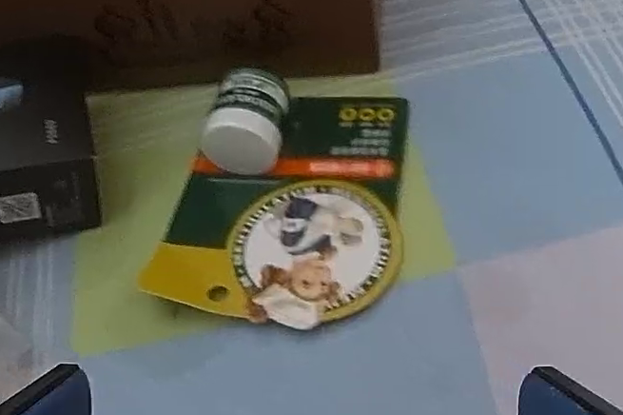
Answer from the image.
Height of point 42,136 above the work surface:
1.8 in.
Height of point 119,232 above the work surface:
0.0 in.
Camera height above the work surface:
9.1 in.
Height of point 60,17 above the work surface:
2.0 in.
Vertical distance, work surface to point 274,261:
0.0 in.
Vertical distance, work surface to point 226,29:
1.3 in.
